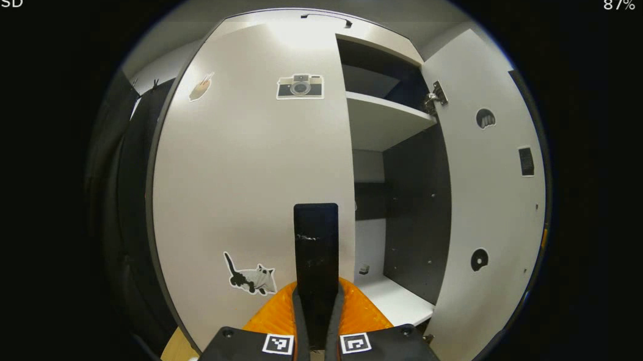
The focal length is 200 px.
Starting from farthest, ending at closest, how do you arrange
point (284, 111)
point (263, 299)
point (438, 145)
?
point (438, 145), point (284, 111), point (263, 299)

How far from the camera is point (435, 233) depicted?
13.61 inches

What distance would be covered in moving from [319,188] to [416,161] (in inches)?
12.90

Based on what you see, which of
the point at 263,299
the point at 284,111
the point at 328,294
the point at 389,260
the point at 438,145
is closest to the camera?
the point at 328,294

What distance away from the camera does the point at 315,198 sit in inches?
7.02

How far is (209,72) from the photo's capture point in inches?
7.71

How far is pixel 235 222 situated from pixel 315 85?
0.197 meters

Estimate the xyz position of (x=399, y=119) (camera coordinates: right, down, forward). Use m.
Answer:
(0.151, -0.137, 0.340)

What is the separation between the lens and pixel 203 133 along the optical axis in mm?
178

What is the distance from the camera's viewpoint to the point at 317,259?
0.128 m

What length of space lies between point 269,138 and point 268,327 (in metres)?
0.180

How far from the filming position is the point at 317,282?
12.3cm

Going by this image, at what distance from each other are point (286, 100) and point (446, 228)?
1.209 feet

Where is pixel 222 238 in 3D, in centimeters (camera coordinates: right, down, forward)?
(-9.3, 6.1, 15.9)

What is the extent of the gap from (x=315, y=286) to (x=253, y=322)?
5.7cm

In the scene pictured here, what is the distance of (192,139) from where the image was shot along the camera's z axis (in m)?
0.174

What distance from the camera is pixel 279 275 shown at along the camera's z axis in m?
0.160

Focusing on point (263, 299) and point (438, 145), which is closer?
point (263, 299)

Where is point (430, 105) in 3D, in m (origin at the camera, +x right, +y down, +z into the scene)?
(0.233, -0.186, 0.340)

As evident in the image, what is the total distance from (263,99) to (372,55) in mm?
314

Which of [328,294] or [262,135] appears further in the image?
[262,135]

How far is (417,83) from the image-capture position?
37.0 centimetres
